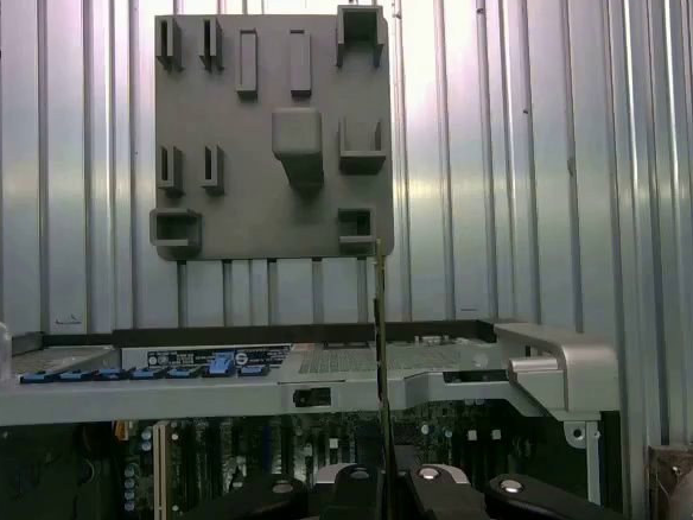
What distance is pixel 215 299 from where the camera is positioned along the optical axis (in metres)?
0.416

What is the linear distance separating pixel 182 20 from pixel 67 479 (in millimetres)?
376

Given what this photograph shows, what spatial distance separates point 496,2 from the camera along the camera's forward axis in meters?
0.434

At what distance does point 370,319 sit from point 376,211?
96 millimetres

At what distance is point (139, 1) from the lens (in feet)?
1.396

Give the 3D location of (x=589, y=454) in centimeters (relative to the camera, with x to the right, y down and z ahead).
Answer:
(13.3, 10.6, 25.2)

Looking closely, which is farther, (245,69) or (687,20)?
(687,20)

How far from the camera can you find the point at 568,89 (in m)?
0.432

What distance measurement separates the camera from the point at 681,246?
0.432 metres

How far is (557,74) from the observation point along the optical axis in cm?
43.3

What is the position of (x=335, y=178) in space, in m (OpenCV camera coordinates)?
(-0.010, -0.072, 0.416)

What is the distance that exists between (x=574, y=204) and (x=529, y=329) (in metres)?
0.161

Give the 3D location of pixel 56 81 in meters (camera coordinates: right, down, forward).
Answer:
(-0.259, -0.159, 0.420)

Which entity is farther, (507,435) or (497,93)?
(497,93)

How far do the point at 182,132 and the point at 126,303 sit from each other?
158mm

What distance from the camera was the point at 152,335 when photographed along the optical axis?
398mm

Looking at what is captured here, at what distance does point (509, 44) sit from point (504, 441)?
359 millimetres

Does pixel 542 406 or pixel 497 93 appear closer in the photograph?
pixel 542 406

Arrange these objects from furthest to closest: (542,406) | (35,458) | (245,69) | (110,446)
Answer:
1. (245,69)
2. (110,446)
3. (35,458)
4. (542,406)

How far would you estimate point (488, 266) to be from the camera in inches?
16.64

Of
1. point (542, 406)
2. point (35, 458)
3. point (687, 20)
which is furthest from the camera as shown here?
point (687, 20)

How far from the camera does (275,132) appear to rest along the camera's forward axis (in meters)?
0.277

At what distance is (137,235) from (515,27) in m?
0.396
